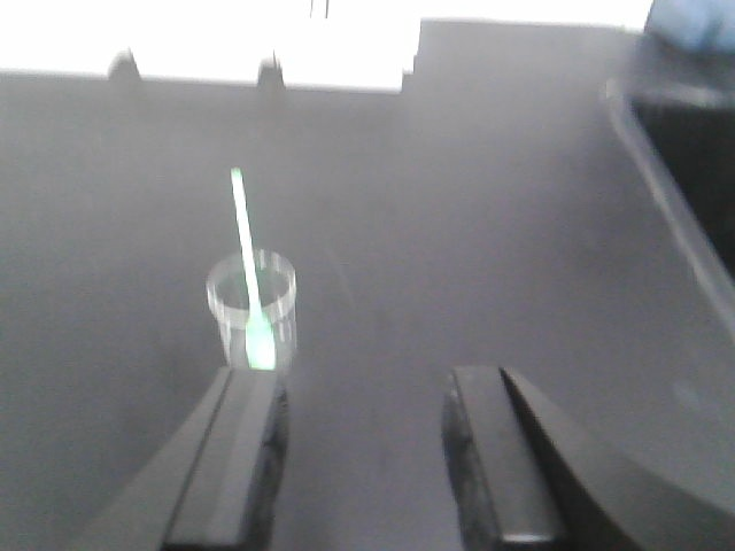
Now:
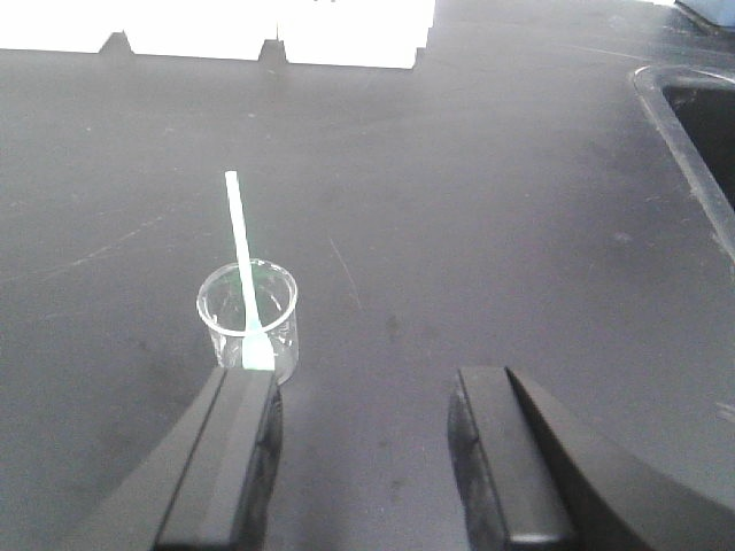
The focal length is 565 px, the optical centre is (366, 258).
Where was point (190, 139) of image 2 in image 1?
[193, 154]
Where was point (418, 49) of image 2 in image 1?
[405, 75]
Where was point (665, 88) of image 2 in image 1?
[633, 107]
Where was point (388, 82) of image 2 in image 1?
[377, 102]
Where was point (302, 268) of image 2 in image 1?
[300, 269]
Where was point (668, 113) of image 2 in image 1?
[636, 128]
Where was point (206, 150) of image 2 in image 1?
[209, 165]
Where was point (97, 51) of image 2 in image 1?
[106, 74]
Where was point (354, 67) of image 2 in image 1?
[345, 88]
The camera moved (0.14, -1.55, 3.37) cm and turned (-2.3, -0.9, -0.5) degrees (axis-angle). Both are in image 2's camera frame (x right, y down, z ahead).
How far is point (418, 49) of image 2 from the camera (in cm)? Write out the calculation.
Match in image 1: (405, 75)
Lens distortion: small
Corrected for the turn = (405, 75) rotated by (2.3, 0.9, 0.5) degrees = (416, 50)
Shift in x = 416 - 418 = -2 px, too small to triangulate
Depth by eye ≈ 59.8 cm
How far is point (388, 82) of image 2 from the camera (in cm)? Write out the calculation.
Match in image 1: (377, 102)
Lens distortion: small
Corrected for the turn = (377, 102) rotated by (2.3, 0.9, 0.5) degrees = (388, 77)
Shift in y = 77 - 82 = -5 px, too small to triangulate
Depth by eye ≈ 54.8 cm
